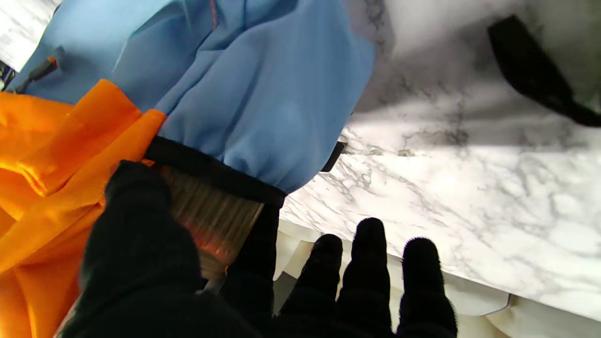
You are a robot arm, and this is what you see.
depth reading for the spot at x=568, y=169 ... 5.7 inches
camera depth of the spot at x=558, y=123 ... 5.0 inches
point-to-point distance the spot at x=561, y=48–the spot at x=477, y=36 ... 1.2 inches
lens-to-spot at x=561, y=48 distance ... 4.0 inches
the spot at x=563, y=288-the spot at x=477, y=36 closer to camera ... the spot at x=477, y=36
depth of the spot at x=470, y=98 ... 5.5 inches
the spot at x=439, y=196 z distance from camera ... 9.1 inches
